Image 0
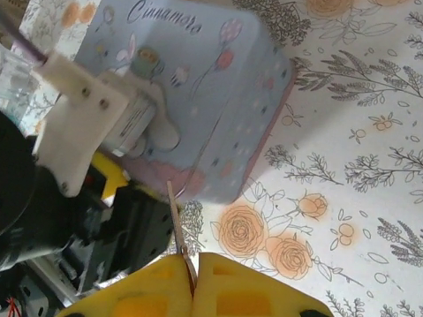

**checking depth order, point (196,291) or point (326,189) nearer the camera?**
point (196,291)

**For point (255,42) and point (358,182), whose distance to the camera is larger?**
point (358,182)

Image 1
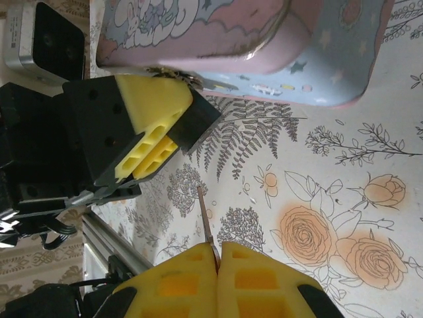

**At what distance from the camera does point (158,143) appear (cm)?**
15.8 cm

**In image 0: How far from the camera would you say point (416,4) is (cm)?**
23.2 cm

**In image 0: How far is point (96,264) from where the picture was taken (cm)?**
20.4 cm

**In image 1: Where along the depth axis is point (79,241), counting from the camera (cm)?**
62.7 cm

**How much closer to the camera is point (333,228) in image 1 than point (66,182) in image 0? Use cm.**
4.4 cm

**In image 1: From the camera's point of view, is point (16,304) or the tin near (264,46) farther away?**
point (16,304)

